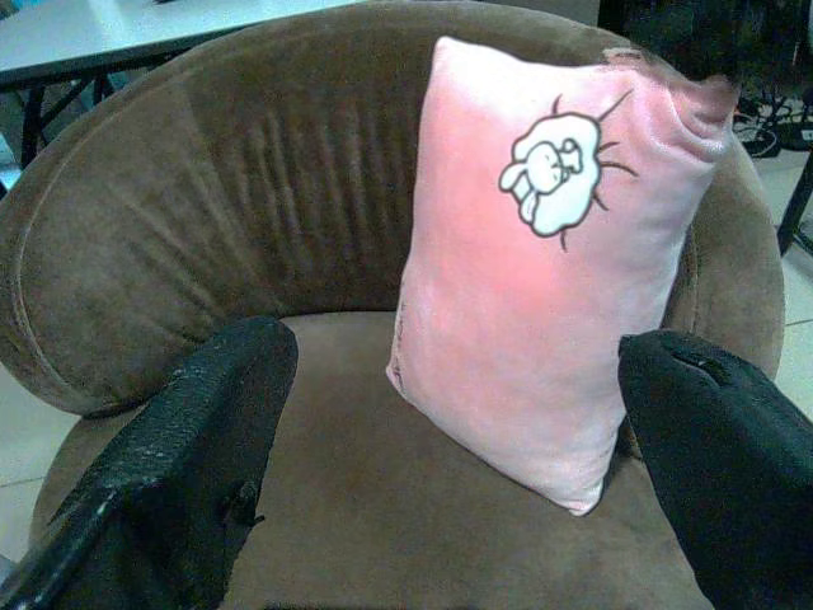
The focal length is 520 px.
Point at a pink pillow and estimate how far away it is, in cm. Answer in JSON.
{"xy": [563, 181], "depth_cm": 38.4}
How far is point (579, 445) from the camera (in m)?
0.460
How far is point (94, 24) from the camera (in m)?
0.884
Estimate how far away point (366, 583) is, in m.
0.457
